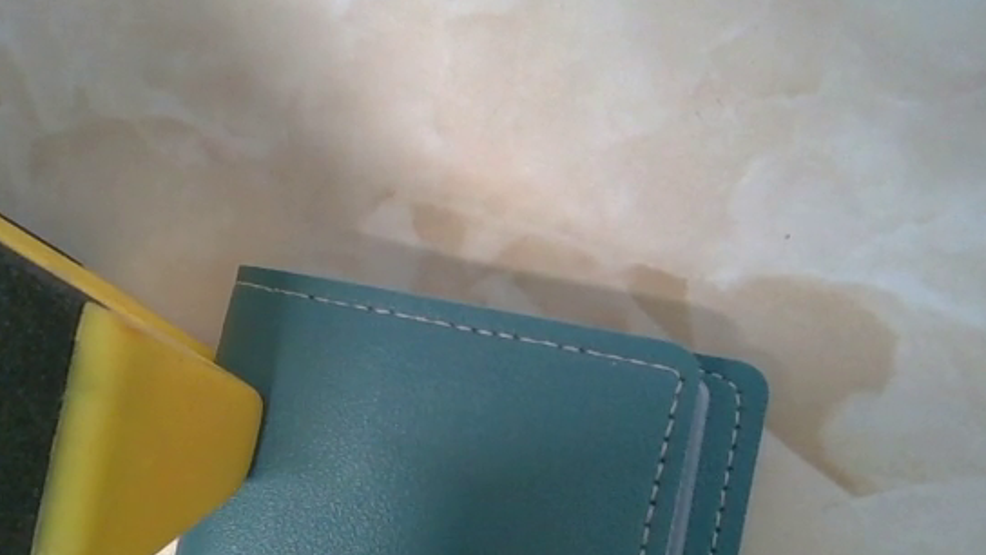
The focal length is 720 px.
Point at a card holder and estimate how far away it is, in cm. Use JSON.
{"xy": [557, 468], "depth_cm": 9.7}
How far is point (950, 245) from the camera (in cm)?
10.2
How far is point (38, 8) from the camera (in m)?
0.136
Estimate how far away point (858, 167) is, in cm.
10.5
